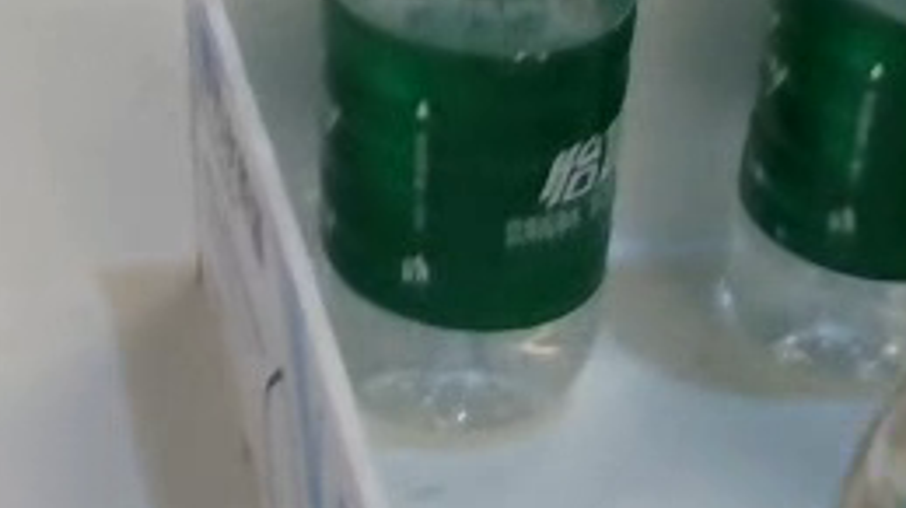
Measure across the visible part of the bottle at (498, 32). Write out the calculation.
Real span ≈ 5.5 cm
Edges: (327, 27), (631, 37)
Span in pixels = √((631 - 327)² + (37 - 27)²) = 304 px
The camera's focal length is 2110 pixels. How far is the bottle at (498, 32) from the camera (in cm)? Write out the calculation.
Distance = focal length · real span / span in pixels = 2110 · 5.5 / 304 = 38.2 cm
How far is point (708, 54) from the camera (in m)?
0.472
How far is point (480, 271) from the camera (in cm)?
40.8
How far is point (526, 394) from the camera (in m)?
0.437
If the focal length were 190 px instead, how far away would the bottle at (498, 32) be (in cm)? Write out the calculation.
Distance = focal length · real span / span in pixels = 190 · 5.5 / 304 = 3.4 cm
